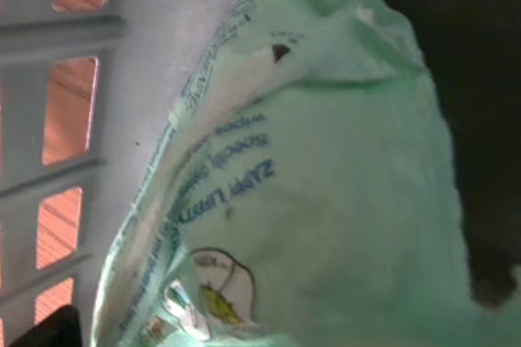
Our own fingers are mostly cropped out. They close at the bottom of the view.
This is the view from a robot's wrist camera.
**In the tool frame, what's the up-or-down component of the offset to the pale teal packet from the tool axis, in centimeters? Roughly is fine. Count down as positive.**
-3

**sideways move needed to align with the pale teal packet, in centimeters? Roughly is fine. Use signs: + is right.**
+1

